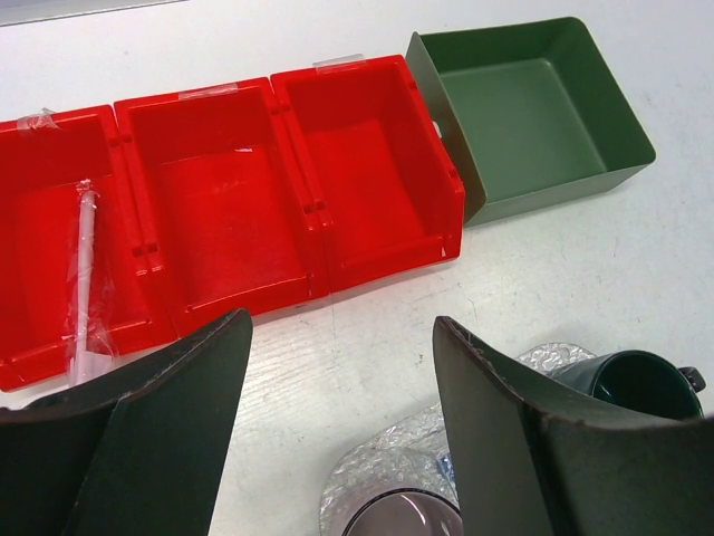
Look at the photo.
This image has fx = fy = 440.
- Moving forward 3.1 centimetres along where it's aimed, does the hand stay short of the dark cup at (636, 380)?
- Yes
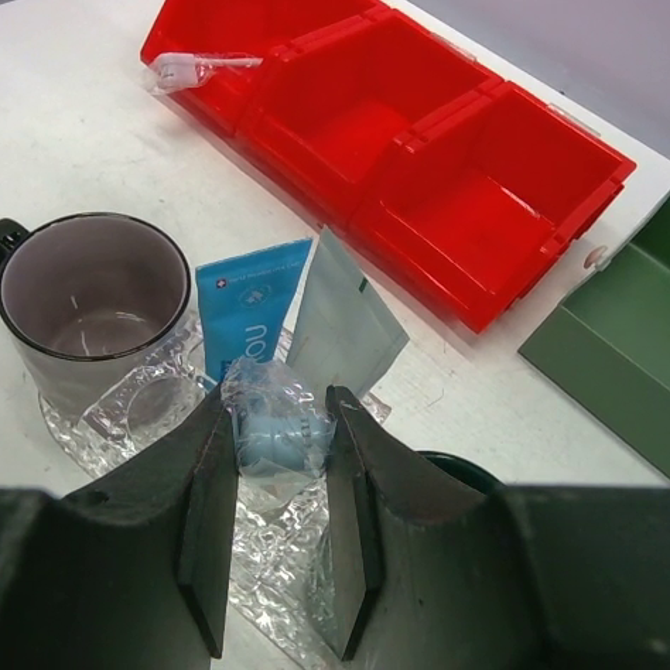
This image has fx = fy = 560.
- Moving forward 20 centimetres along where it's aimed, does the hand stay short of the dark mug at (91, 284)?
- No
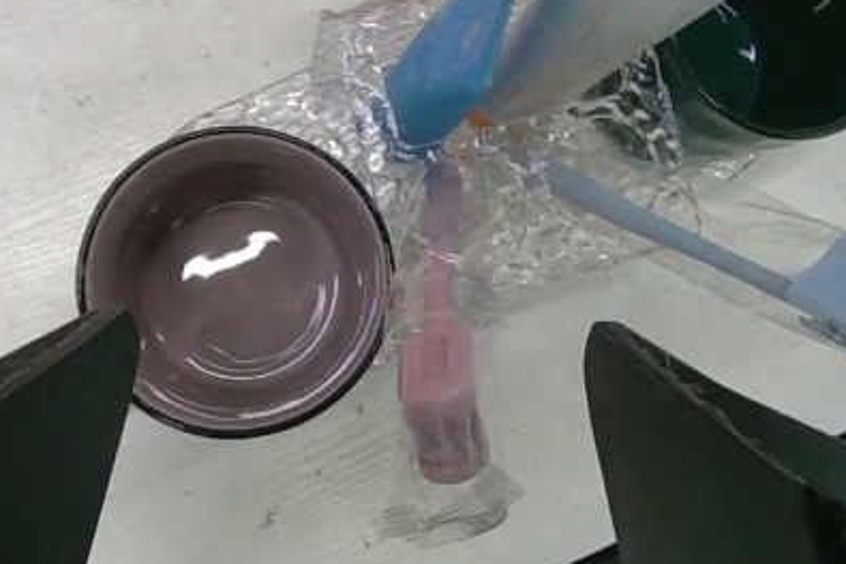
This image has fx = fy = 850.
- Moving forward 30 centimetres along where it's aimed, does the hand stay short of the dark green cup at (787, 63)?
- No
